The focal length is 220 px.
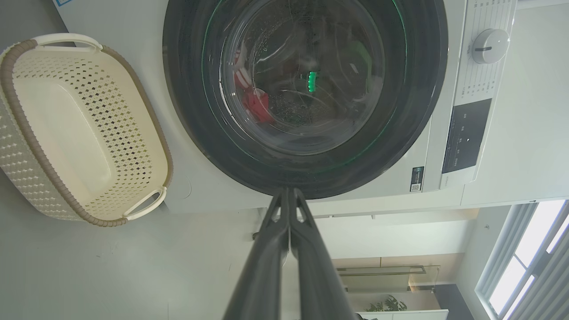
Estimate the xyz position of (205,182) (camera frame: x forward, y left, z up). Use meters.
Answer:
(0.512, 0.185, -0.060)

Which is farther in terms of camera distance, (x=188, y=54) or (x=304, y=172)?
(x=304, y=172)

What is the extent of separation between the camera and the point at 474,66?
31.6 cm

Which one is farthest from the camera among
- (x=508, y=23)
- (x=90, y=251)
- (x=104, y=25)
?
(x=90, y=251)

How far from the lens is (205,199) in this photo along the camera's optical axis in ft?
1.761

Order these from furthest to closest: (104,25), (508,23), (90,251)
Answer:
1. (90,251)
2. (104,25)
3. (508,23)

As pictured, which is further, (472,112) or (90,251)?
(90,251)

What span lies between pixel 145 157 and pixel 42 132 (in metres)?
0.164

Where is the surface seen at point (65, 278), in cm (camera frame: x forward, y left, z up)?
(36.8, 39.4, -21.5)

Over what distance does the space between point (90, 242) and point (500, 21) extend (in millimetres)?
799

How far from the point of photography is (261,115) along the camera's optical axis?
44.6 centimetres

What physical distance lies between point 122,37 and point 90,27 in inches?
2.40

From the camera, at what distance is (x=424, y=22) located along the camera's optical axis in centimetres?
27.9

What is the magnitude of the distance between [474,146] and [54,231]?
0.766 m

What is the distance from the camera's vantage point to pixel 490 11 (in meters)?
0.279

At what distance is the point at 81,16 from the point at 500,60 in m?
0.670

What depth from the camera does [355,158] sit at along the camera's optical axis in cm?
40.1

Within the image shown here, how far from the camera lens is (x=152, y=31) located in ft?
1.123

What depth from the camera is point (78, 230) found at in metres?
0.406

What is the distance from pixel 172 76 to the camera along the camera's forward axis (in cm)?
34.0

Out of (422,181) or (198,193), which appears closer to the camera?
(422,181)

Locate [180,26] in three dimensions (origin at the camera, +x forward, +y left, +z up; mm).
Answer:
(317, 156, 197)
